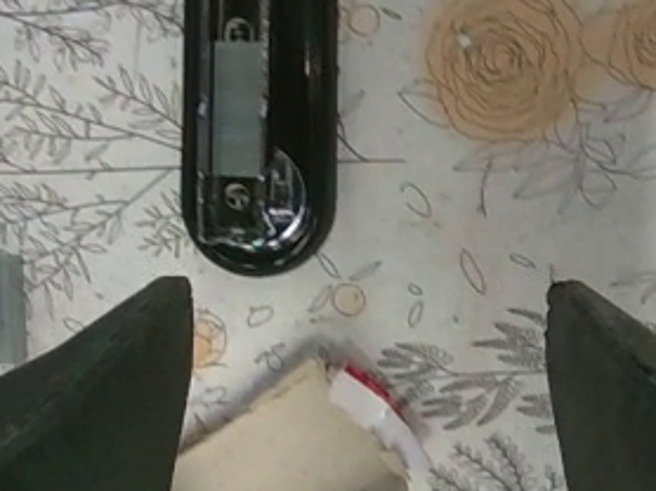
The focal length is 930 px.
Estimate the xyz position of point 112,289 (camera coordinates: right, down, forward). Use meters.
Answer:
(-0.061, 0.012, 0.267)

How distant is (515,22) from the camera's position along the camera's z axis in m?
0.23

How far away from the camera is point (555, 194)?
24.2cm

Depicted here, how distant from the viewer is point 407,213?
24.9 centimetres

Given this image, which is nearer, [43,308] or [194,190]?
[194,190]

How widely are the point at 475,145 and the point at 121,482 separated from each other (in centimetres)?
15.5

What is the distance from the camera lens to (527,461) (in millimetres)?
260

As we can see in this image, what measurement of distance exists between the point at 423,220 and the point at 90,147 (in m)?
0.09

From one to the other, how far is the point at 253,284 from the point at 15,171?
75 millimetres

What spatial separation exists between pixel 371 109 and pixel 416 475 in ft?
0.34

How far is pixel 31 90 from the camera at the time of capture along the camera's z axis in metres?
0.26

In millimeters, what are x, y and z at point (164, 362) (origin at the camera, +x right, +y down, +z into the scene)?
(-23, 16, 133)

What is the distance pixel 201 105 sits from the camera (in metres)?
0.22

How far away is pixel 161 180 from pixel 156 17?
1.75 inches

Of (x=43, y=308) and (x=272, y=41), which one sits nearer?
(x=272, y=41)

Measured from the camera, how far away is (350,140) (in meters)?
0.25

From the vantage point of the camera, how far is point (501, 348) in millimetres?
254

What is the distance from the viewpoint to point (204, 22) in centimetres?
22.0

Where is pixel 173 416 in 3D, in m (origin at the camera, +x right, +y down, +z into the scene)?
(-0.023, 0.025, 0.141)

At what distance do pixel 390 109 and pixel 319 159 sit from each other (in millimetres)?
23

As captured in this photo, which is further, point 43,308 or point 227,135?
point 43,308

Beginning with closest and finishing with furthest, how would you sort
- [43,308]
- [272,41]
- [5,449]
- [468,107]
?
[5,449]
[272,41]
[468,107]
[43,308]

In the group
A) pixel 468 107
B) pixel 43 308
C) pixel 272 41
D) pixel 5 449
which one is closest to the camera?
pixel 5 449
